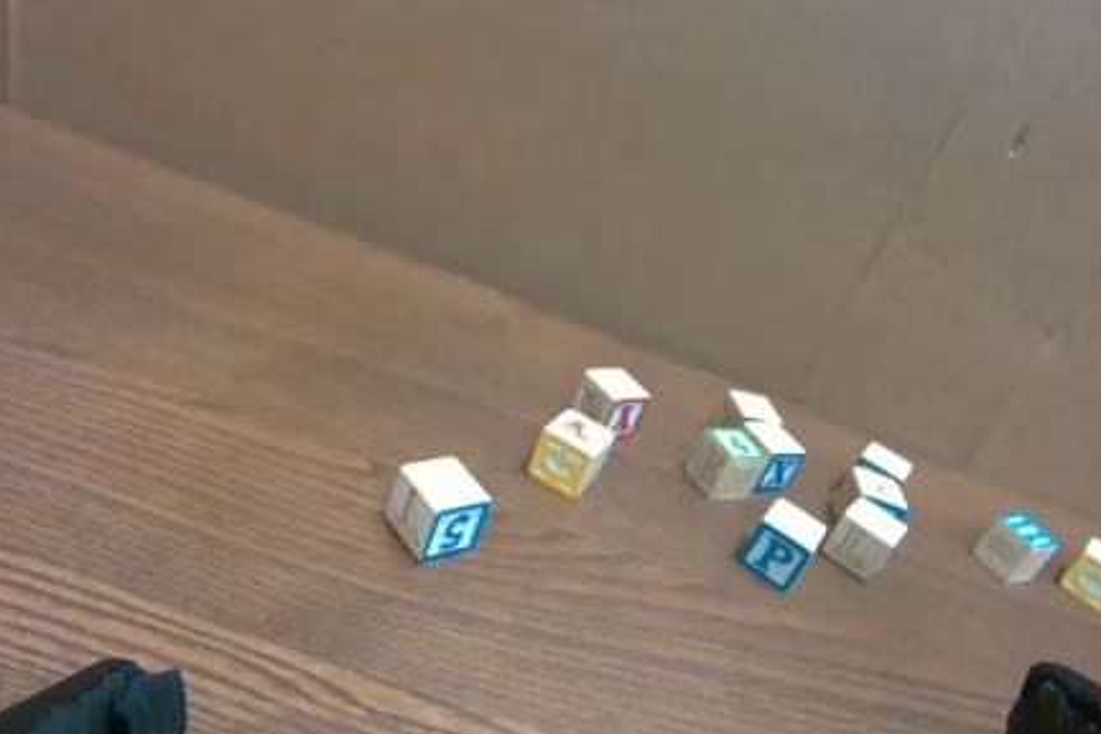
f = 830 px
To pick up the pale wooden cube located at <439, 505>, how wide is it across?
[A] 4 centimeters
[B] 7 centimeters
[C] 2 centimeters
[A]
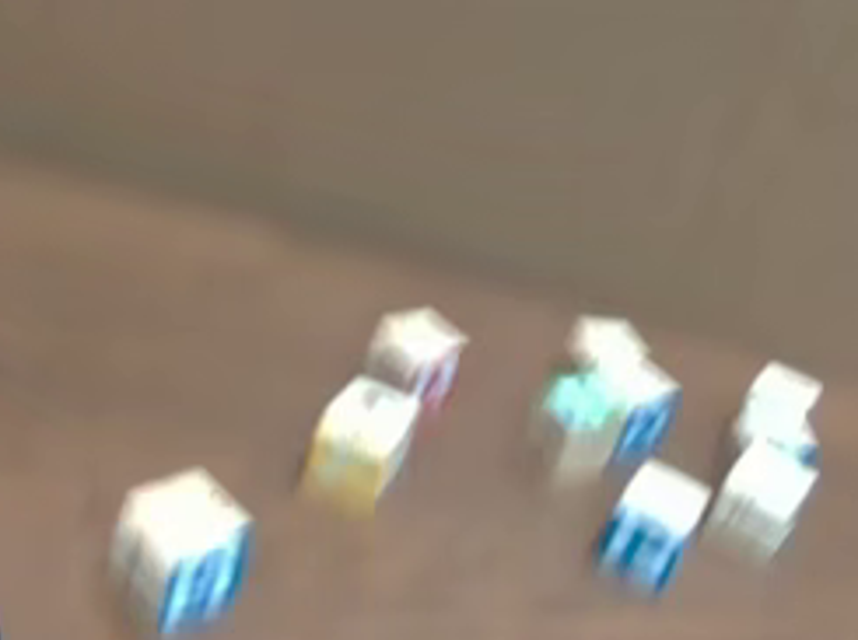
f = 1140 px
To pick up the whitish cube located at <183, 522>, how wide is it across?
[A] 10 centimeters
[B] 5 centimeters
[B]
